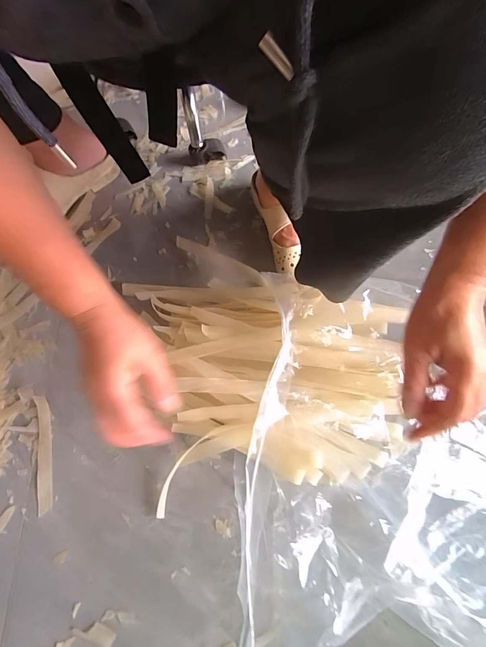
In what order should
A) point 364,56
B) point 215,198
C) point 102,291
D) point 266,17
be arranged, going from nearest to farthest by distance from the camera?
1. point 364,56
2. point 266,17
3. point 102,291
4. point 215,198

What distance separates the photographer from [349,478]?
1.224ft

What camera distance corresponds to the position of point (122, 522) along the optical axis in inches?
14.92

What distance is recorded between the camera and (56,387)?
45.0 cm

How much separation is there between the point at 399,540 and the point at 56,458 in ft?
1.361

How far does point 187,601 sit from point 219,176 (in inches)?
24.09

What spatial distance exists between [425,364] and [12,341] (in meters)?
0.540

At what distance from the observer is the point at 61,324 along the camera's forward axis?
1.607ft

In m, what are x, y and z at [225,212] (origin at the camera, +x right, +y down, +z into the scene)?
(-0.031, -0.188, 0.560)

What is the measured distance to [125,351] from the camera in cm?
29.8

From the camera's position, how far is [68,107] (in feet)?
1.646

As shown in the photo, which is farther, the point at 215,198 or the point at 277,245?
the point at 215,198

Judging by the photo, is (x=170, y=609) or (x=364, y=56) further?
(x=170, y=609)

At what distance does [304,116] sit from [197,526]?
15.96 inches

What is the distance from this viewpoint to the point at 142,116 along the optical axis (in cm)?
70.7

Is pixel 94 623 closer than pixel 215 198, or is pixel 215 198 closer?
pixel 94 623

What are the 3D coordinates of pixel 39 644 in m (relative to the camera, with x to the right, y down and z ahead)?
(-0.218, 0.344, 0.334)

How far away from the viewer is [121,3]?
6.31 inches

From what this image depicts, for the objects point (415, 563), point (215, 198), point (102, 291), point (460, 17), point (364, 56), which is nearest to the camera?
point (460, 17)

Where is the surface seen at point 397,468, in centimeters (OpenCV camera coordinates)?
(17.5, 16.6, 37.0)

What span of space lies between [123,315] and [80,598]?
1.062 feet

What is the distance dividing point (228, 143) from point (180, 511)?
612 mm

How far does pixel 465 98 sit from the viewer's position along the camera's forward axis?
124mm
